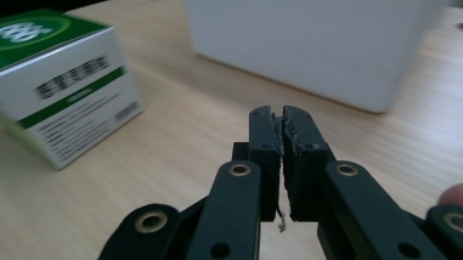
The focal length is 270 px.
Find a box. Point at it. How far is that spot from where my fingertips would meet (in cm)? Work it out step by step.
Where the fingertips would meet: at (276, 129), depth ≈ 11.2 cm
Box: at (69, 99), depth ≈ 17.1 cm
Ahead = object depth − fingertip depth = 17.1 − 11.2 = 5.9 cm
Right of the fingertips ≈ -13.0 cm
Down from the fingertips ≈ -1.6 cm
Straight-line distance = √(ahead² + right² + down²) = √(5.9² + (-13.0)² + (-1.6)²) = 14.4 cm
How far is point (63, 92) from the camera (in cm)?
16.6
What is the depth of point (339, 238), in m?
0.065
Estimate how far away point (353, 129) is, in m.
0.207
